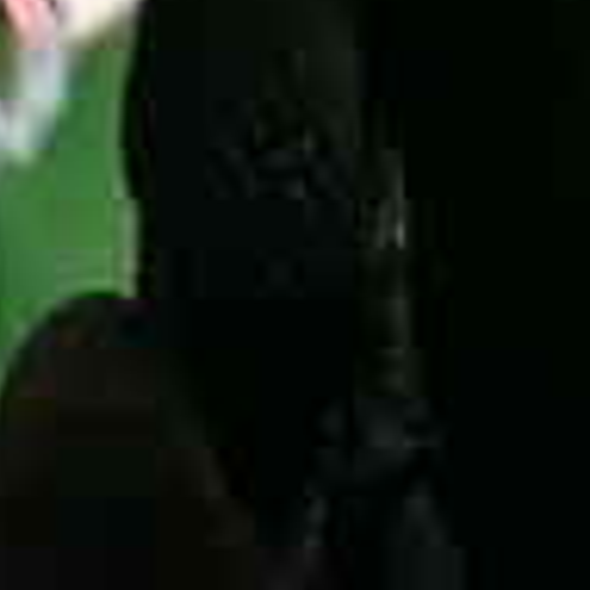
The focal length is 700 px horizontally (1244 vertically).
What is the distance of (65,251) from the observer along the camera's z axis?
4.552 feet

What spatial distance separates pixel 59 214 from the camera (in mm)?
1381

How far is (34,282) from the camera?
4.589 ft

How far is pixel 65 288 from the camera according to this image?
1.39m
